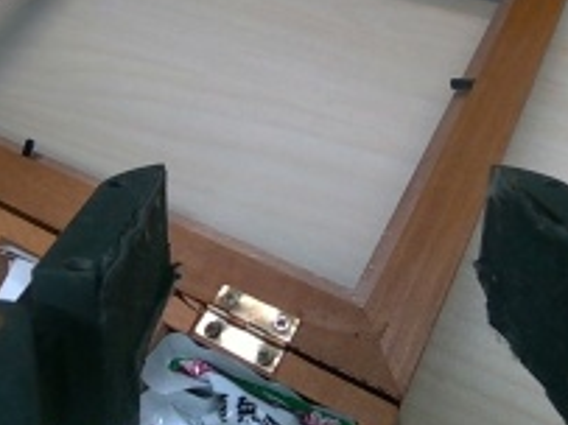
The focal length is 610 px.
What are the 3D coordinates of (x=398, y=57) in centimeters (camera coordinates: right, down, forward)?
(4.8, -6.5, 25.1)

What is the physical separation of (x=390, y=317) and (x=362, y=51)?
13.7 cm

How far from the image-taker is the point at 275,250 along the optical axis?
222mm

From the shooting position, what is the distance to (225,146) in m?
0.246

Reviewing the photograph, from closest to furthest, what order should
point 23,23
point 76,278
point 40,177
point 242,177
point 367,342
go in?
point 76,278
point 367,342
point 40,177
point 242,177
point 23,23

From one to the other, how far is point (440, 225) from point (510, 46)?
81 mm

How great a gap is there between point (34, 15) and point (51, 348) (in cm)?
28.0

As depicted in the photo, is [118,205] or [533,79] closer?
[118,205]

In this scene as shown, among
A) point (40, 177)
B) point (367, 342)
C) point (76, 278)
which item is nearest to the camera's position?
point (76, 278)

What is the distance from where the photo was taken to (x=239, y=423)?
15.2cm

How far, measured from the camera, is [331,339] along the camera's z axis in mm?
154

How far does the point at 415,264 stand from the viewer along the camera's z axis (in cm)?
16.5

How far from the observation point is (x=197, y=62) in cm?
26.8

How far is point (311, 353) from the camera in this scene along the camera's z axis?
0.153 meters

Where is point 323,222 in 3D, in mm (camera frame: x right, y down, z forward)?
(14, 3, 223)

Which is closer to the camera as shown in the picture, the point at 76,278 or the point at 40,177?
the point at 76,278

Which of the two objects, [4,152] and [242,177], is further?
[242,177]

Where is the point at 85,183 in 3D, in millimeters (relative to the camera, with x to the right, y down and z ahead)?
(-64, -10, 193)

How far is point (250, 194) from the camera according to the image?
234mm

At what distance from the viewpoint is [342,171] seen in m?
0.231

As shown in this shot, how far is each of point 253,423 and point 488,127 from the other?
0.371 feet

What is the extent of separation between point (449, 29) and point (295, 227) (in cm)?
10.9

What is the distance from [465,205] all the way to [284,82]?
11.0 centimetres
